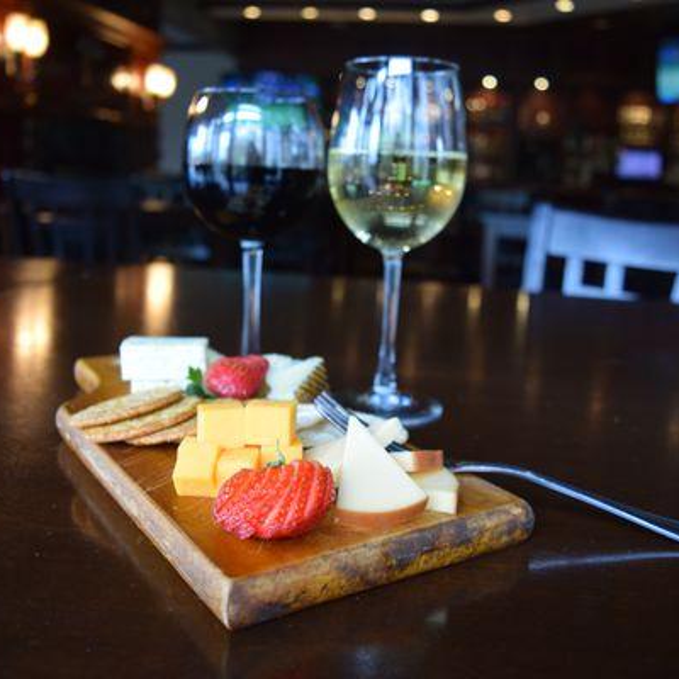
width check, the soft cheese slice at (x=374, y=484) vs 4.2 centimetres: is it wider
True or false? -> false
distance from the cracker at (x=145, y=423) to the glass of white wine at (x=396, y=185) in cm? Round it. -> approx 23 centimetres
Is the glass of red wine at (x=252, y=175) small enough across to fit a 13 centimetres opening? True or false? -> true
